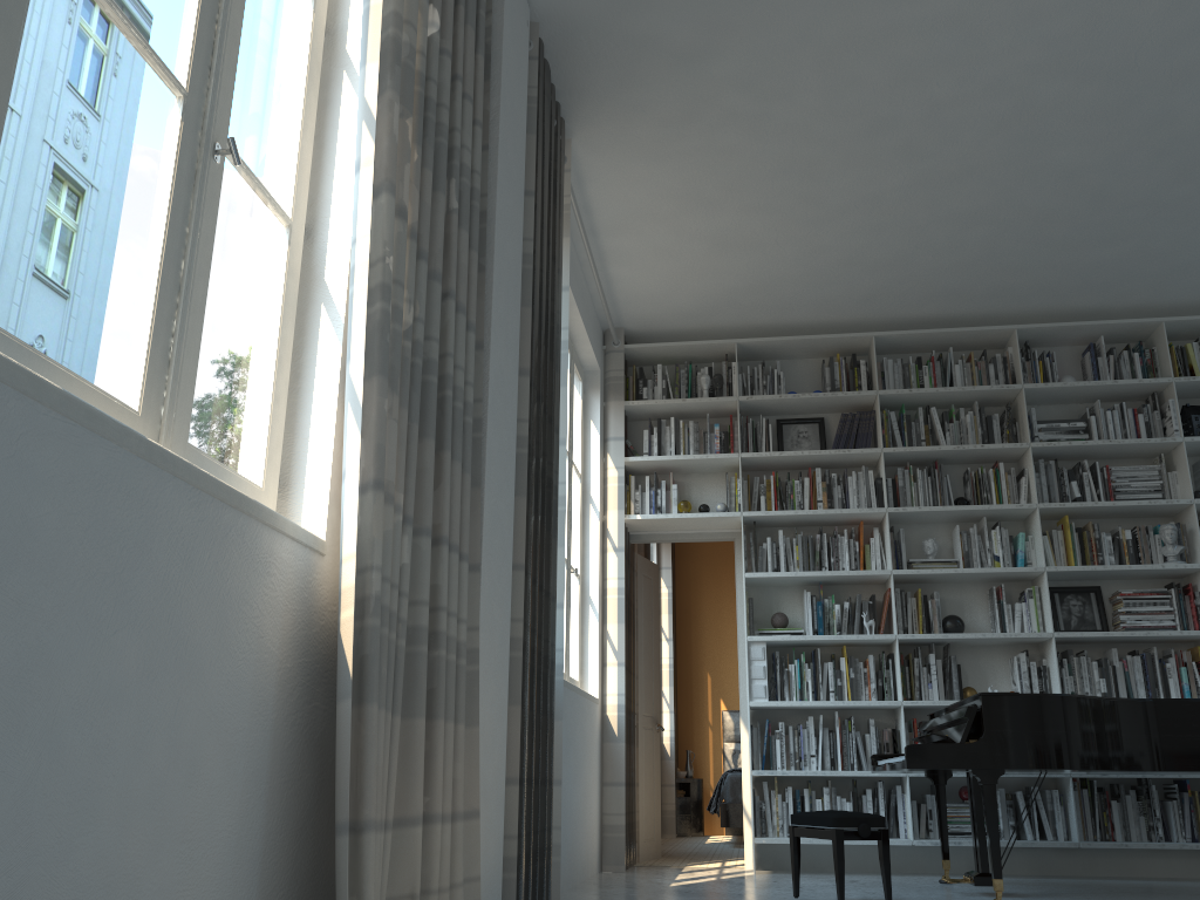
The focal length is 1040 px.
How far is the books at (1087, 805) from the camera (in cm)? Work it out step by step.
Edges: (1085, 778), (1091, 840)
Actual span ≈ 33.8 cm
Apparent span = √((1091 - 1085)² + (840 - 778)²) = 62 px
Distance from the camera = focal length · actual span / apparent span = 1040 · 33.8 / 62 = 567.0 cm
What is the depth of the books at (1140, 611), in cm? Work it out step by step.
Edges: (1113, 611), (1174, 611)
Actual span ≈ 34.8 cm
Apparent span = 1174 - 1113 = 61 px
Distance from the camera = focal length · actual span / apparent span = 1040 · 34.8 / 61 = 593.3 cm
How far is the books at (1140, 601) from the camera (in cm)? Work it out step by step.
Edges: (1111, 603), (1170, 601)
Actual span ≈ 33.8 cm
Apparent span = √((1170 - 1111)² + (603 - 601)²) = 59 px
Distance from the camera = focal length · actual span / apparent span = 1040 · 33.8 / 59 = 595.8 cm
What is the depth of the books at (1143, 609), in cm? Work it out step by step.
Edges: (1112, 610), (1173, 609)
Actual span ≈ 34.2 cm
Apparent span = √((1173 - 1112)² + (610 - 609)²) = 61 px
Distance from the camera = focal length · actual span / apparent span = 1040 · 34.2 / 61 = 583.1 cm
